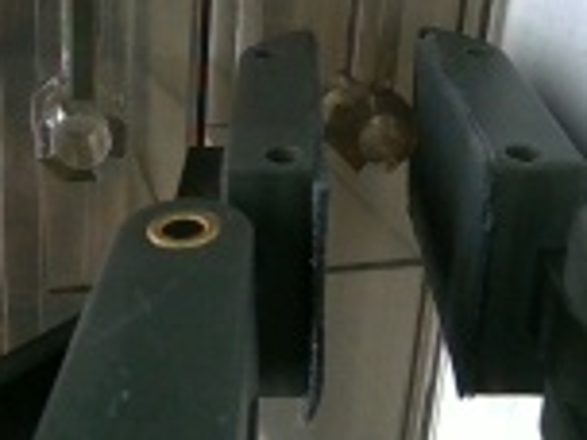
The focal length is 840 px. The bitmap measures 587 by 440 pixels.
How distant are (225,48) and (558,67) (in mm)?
40

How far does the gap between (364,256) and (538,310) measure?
4.2 centimetres

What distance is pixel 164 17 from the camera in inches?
3.75

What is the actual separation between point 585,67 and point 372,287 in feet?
0.14

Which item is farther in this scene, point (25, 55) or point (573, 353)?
point (25, 55)

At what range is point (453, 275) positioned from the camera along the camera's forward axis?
7.9 centimetres

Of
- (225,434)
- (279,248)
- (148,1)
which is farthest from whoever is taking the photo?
(148,1)

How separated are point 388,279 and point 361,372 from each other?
16 millimetres

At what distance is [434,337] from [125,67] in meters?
0.06

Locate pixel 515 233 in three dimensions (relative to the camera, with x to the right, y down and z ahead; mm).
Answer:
(19, 1, 71)

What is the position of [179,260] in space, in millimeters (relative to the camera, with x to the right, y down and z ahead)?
(-9, 3, 63)

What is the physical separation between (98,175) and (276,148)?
3.5cm

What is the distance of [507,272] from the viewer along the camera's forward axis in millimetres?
72

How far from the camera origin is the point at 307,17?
0.315ft

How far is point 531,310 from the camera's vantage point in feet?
0.24

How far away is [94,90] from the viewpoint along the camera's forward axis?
91 mm

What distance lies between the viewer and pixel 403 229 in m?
0.11

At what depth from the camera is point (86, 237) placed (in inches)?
4.13

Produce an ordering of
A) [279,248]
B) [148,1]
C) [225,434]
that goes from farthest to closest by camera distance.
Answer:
[148,1] > [279,248] > [225,434]

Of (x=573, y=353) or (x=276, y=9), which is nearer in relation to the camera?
(x=573, y=353)

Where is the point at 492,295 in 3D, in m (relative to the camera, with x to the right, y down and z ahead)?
(0.017, 0.006, 0.073)

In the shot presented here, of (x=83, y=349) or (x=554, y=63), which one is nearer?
(x=83, y=349)

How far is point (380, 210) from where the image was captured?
0.11m
